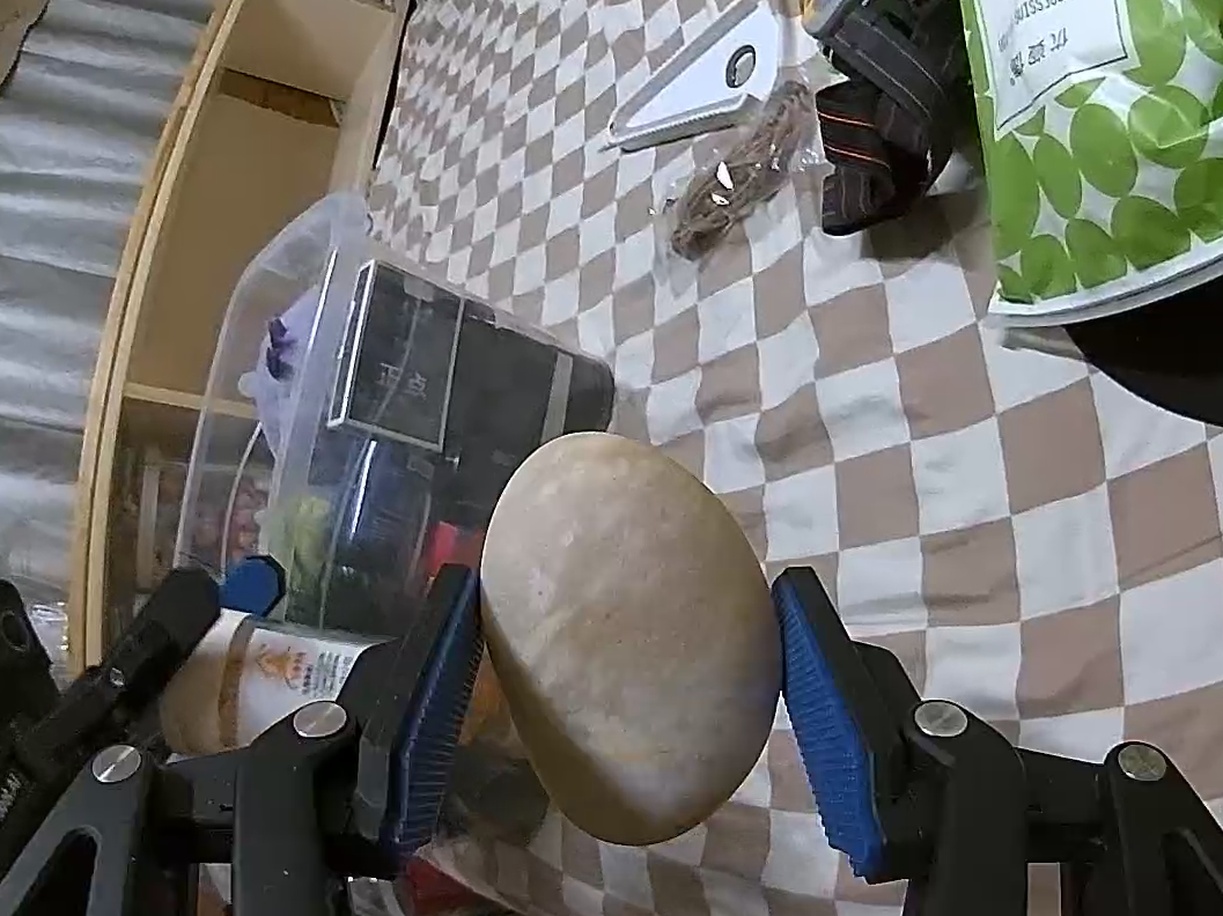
To correct an aim that landed on the green-dotted plastic pack when the smooth pale stone was the target, which way in the image should it move, left or right?
left
After turning the image a quarter turn counterclockwise, would the smooth pale stone sit below or above the green-dotted plastic pack?
below
With y growing downward, would a filter keeping objects whose y is greater than the y of the smooth pale stone keep the green-dotted plastic pack?
no
